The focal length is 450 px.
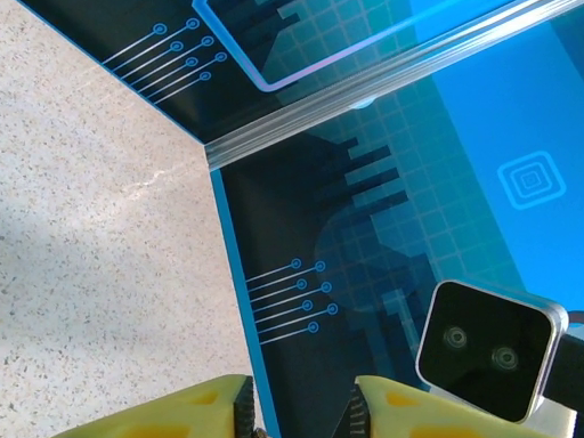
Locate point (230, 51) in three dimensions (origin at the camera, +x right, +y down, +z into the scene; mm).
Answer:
(-90, -245, 659)

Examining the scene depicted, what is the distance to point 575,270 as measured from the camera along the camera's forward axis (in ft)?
1.959

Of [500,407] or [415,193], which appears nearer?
[500,407]

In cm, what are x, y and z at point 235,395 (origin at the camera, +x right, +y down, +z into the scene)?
(-1.0, 3.2, 7.8)

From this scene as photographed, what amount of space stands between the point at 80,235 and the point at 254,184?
1.397 ft

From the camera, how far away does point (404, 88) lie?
2.511ft

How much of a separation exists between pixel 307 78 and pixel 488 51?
0.298 metres

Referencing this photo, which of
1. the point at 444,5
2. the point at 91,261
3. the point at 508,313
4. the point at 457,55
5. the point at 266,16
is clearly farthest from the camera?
the point at 457,55

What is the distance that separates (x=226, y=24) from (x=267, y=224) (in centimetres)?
33.3

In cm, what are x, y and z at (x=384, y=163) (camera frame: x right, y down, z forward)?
(15.5, -9.2, 74.4)

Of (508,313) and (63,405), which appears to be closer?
(508,313)

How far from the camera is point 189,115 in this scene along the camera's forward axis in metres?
0.760

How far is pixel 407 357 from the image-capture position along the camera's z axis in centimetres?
64.9

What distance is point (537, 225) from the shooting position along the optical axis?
2.069 ft

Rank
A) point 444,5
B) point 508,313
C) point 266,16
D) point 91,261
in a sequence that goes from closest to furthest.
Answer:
point 508,313
point 91,261
point 266,16
point 444,5

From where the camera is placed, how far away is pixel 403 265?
2.261 feet

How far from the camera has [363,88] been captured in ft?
2.519

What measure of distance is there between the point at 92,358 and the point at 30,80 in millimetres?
283

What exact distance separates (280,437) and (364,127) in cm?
53.0

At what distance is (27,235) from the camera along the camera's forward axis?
37.5cm

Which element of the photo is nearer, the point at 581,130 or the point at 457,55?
the point at 581,130

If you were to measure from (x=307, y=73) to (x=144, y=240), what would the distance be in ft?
1.298

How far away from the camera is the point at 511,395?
0.149m
